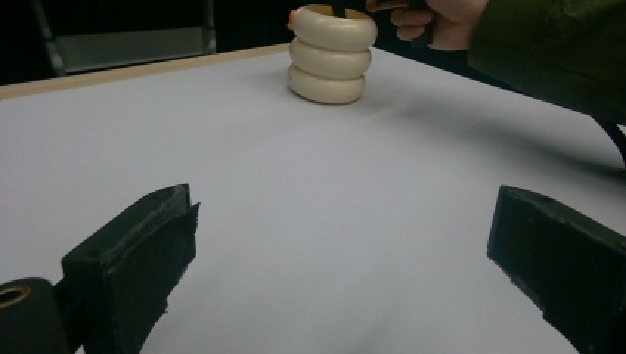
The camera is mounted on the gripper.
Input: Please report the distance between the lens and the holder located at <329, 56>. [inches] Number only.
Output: 14.3
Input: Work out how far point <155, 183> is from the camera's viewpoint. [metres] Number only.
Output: 0.244
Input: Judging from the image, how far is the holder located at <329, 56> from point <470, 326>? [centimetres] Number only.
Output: 29.5
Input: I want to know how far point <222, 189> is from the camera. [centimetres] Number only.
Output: 25.0
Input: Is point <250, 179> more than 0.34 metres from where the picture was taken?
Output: No
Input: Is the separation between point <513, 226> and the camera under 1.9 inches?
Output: No
